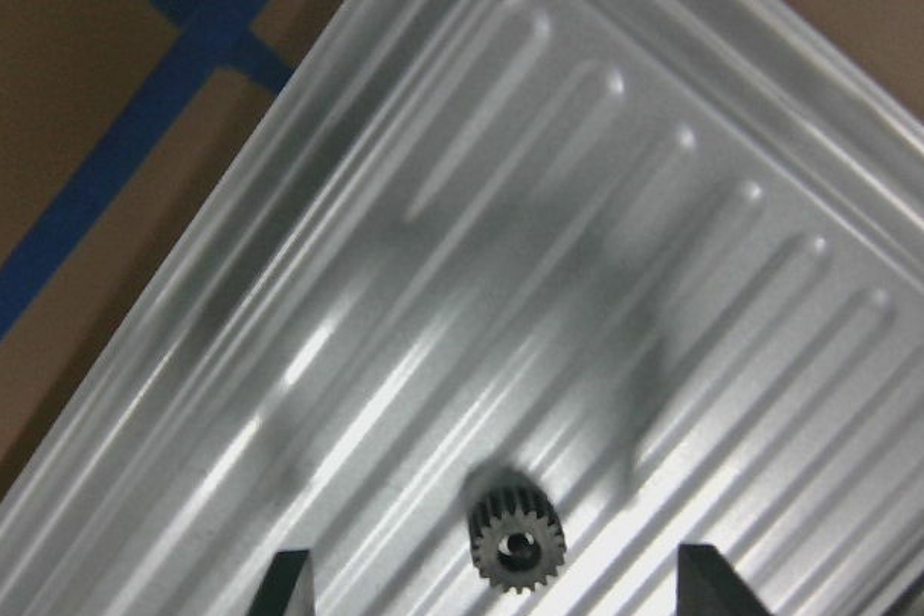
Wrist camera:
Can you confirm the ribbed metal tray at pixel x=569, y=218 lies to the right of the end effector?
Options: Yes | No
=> Yes
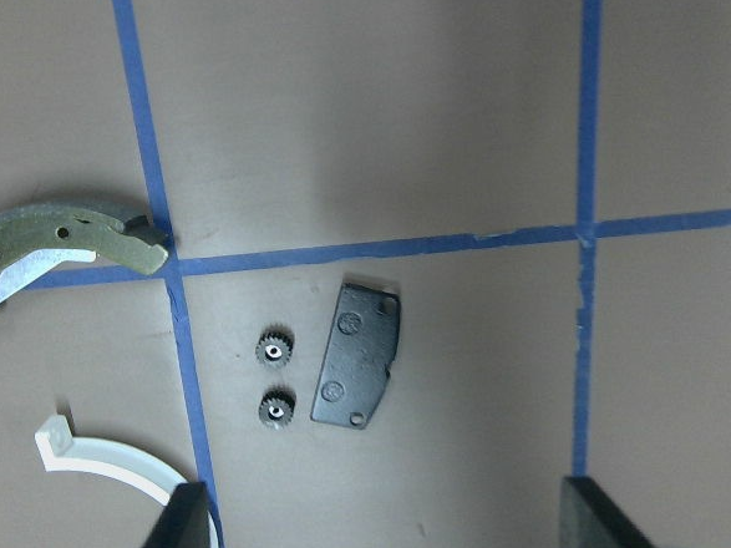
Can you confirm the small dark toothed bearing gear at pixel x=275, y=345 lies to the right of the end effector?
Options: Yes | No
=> No
